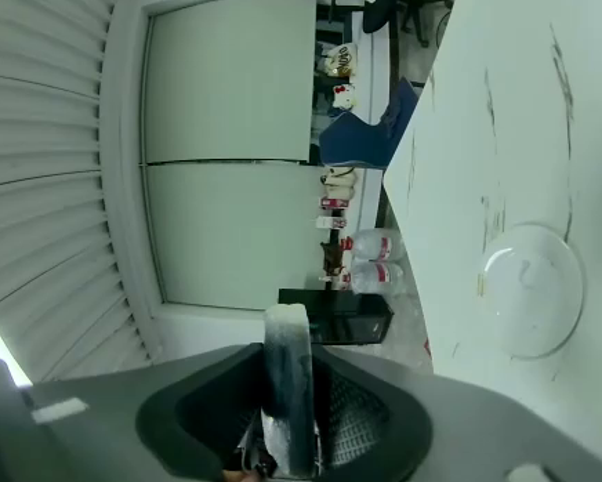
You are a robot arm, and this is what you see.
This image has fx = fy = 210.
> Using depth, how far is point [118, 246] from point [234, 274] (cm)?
I get 148.9 cm.
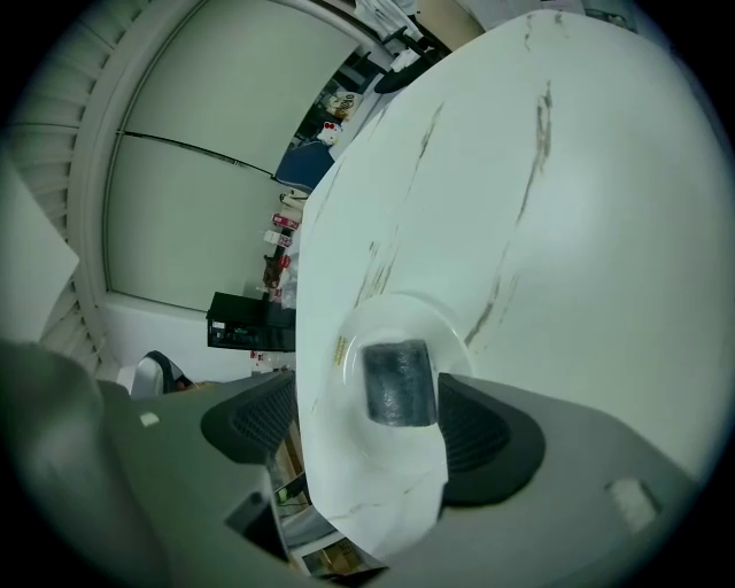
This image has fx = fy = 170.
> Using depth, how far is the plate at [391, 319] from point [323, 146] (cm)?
I get 142.3 cm.
